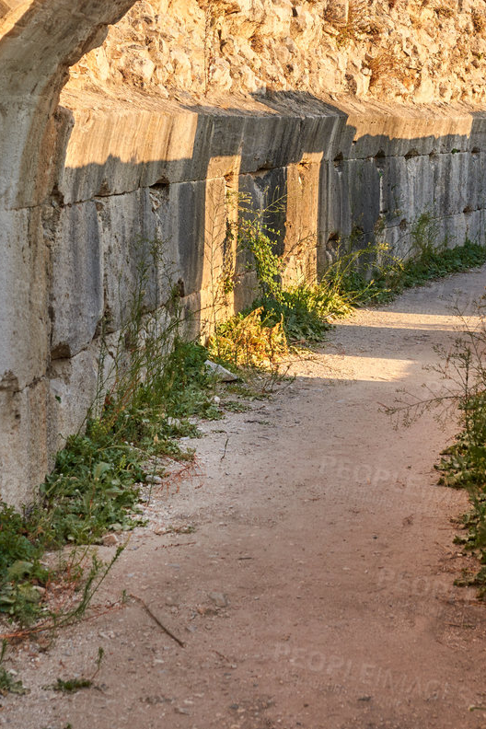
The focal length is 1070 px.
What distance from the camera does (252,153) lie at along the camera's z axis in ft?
30.7

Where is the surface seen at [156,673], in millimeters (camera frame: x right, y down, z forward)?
(-314, 1131, 4219)

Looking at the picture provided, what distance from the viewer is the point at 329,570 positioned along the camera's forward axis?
515 centimetres

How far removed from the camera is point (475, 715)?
3871 mm

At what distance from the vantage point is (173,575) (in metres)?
5.10

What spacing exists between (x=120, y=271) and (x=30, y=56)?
90.7 inches

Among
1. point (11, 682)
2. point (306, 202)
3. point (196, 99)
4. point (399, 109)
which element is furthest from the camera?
point (399, 109)

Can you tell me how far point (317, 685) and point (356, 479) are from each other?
8.02ft

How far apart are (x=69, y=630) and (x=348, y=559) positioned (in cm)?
142

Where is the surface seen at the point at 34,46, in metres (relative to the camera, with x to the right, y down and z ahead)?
(-0.92, -1.40, 4.63)

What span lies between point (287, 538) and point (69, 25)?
8.97ft

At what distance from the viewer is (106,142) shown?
20.3 feet

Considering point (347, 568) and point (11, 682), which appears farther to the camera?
point (347, 568)

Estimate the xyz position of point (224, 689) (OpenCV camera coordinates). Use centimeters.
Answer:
(-6, 116, 409)

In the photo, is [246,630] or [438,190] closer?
[246,630]

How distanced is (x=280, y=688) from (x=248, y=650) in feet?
1.07

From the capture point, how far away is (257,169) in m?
9.62

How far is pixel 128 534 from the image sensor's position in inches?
219

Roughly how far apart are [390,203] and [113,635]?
954cm

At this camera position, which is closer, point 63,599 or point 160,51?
point 63,599

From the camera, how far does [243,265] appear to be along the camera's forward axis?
9697 millimetres

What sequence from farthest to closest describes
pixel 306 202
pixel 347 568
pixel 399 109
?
pixel 399 109
pixel 306 202
pixel 347 568

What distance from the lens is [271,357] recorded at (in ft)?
30.2
